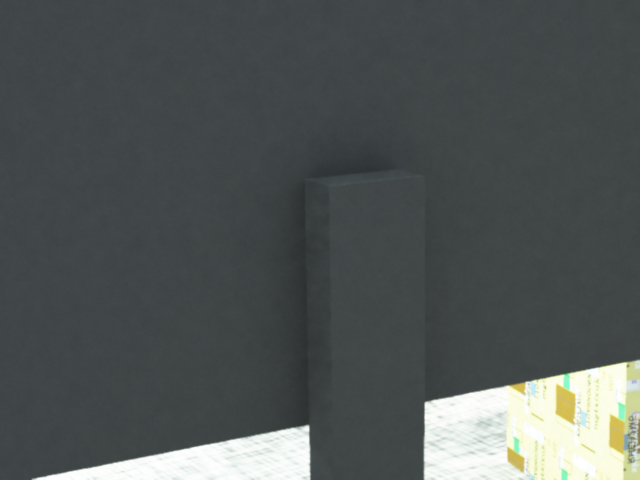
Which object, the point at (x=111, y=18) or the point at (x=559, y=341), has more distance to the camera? point at (x=559, y=341)
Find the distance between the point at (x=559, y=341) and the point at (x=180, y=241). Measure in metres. 0.245
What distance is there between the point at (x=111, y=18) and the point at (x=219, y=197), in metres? 0.102
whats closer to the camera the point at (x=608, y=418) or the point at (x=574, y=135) point at (x=574, y=135)
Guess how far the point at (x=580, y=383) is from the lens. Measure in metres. 1.009
